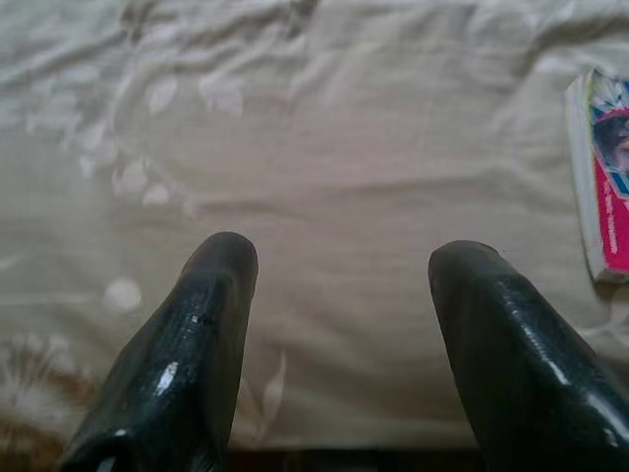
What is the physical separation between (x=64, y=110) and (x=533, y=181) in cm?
32.5

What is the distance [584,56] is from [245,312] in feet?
1.136

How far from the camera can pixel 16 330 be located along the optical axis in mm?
229

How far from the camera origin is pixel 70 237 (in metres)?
0.245

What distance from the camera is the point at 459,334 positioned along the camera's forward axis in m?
0.086

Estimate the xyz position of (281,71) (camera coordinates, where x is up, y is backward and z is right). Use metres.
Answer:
(0.121, -0.290, -0.024)

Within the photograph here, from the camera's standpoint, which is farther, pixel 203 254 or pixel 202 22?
pixel 202 22

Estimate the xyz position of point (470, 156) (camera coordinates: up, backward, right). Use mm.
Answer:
(54, -270, 107)

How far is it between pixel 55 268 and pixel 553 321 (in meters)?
0.262

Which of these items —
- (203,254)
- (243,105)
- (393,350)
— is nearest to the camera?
(203,254)

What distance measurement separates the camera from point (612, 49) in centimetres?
30.5

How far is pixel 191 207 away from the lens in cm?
25.3

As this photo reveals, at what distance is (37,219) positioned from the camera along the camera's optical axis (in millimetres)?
248

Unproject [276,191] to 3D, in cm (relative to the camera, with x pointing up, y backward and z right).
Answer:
(2.9, -25.8, -2.4)

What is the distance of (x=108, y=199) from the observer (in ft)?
0.831

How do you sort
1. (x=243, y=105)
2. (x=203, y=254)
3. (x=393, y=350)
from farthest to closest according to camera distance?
(x=243, y=105) → (x=393, y=350) → (x=203, y=254)

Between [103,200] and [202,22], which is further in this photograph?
[202,22]

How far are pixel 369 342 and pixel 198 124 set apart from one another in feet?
0.603

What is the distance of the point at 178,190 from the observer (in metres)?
0.257

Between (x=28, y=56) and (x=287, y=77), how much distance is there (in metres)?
0.187

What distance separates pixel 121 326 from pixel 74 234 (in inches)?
2.63

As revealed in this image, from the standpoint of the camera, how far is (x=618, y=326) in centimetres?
23.3

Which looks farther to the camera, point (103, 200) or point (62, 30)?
point (62, 30)
